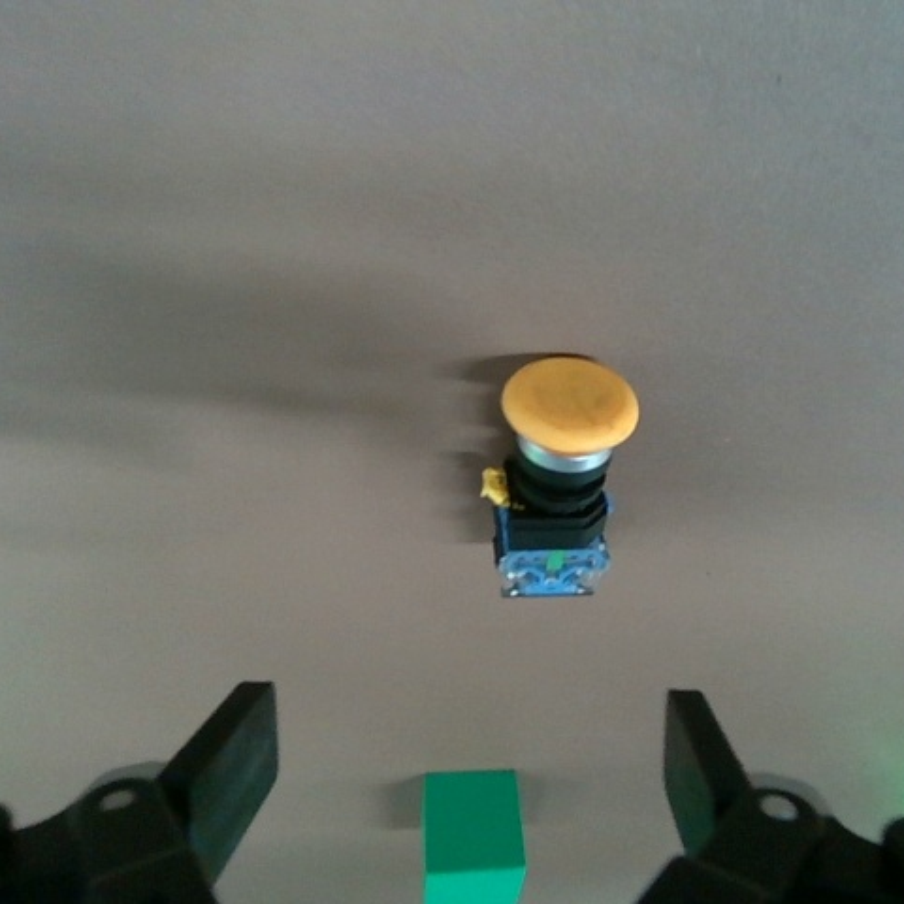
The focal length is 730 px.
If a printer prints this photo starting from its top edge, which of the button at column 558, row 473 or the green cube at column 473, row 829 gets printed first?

the button

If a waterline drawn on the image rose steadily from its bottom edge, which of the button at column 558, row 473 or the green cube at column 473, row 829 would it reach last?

the button

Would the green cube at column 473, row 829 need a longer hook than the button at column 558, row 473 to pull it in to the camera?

yes

